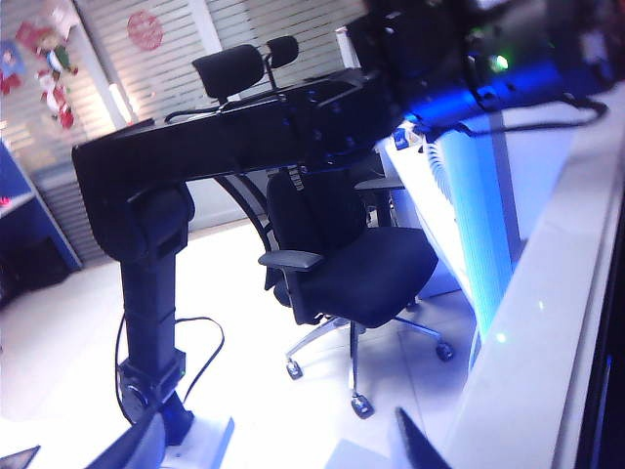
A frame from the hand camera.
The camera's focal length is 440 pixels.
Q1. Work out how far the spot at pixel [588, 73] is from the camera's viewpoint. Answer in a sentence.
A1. The estimated depth of the spot at pixel [588, 73] from the camera is 20.4 centimetres.

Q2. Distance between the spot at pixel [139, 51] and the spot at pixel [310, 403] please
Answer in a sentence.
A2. A string stretched from the spot at pixel [139, 51] to the spot at pixel [310, 403] would measure 216.0 centimetres.

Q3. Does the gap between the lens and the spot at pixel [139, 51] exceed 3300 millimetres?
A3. No

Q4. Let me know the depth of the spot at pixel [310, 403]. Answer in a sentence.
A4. The spot at pixel [310, 403] sits 148.6 centimetres from the camera.

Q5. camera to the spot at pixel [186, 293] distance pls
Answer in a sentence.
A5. The spot at pixel [186, 293] has a depth from the camera of 248.6 centimetres.

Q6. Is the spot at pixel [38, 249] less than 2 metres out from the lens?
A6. No

